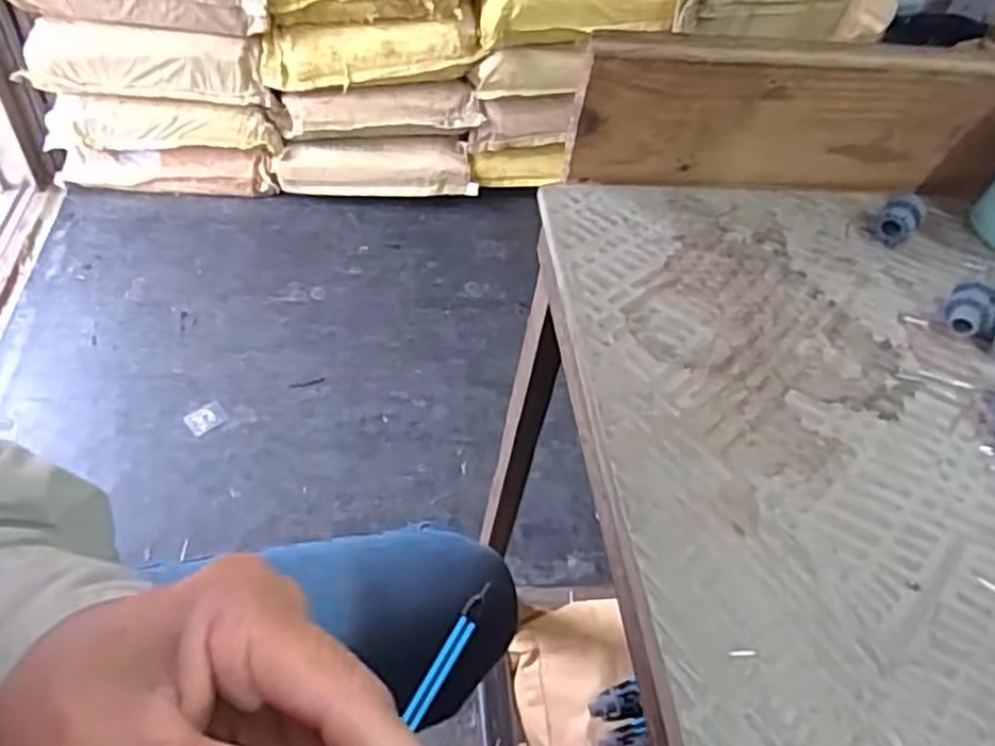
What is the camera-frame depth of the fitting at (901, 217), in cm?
46.4
